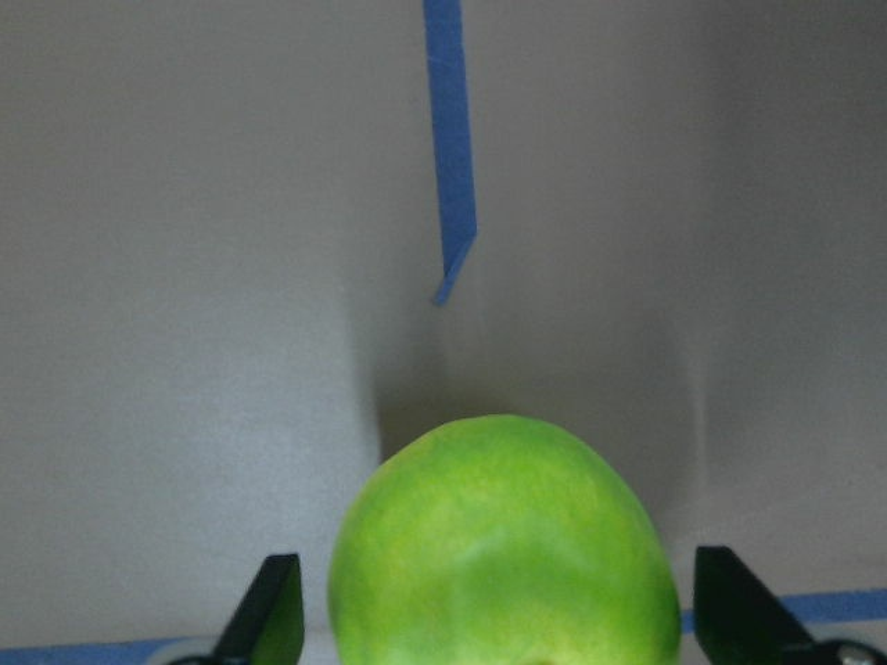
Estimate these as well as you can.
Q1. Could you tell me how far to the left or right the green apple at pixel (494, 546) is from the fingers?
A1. Left: 2mm.

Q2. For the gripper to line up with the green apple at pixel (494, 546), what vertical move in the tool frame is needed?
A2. Up: 16mm.

